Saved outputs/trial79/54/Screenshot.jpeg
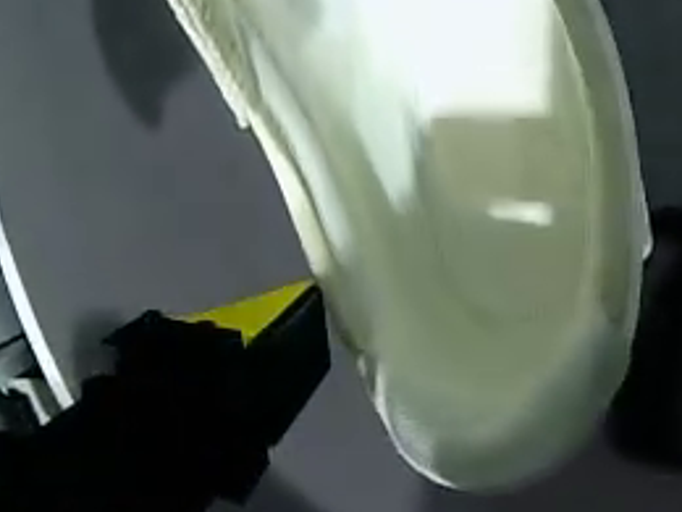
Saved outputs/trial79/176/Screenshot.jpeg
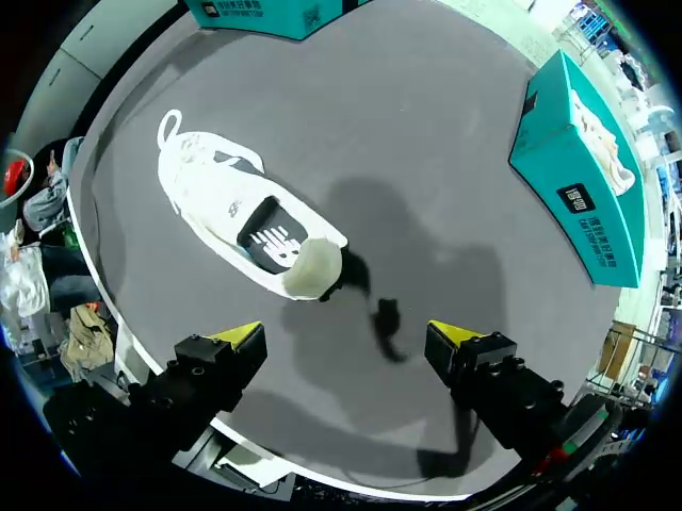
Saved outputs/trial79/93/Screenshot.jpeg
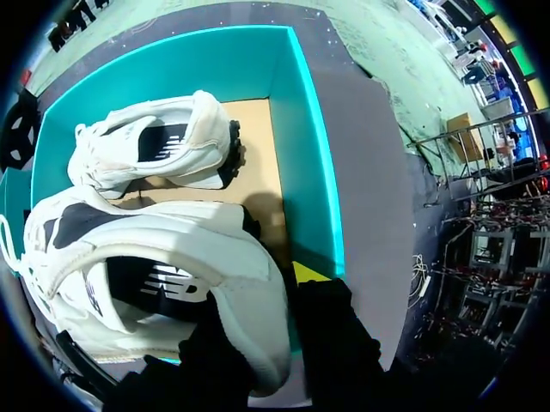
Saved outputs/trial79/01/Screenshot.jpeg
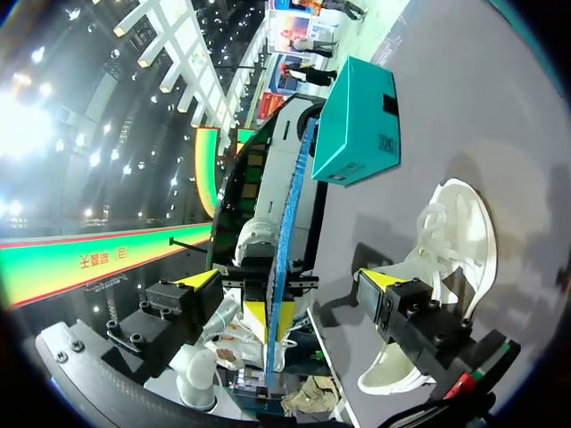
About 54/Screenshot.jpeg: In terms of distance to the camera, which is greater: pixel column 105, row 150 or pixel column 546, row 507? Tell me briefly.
Looks like pixel column 105, row 150.
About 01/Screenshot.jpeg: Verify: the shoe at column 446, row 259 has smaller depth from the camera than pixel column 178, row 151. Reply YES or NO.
YES
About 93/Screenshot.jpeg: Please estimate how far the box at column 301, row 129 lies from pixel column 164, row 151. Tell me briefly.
16.1 centimeters
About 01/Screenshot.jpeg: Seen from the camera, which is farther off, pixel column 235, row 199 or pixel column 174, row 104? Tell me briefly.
pixel column 174, row 104
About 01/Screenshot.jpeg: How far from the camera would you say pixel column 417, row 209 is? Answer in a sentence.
The camera is 29.2 centimeters from pixel column 417, row 209.
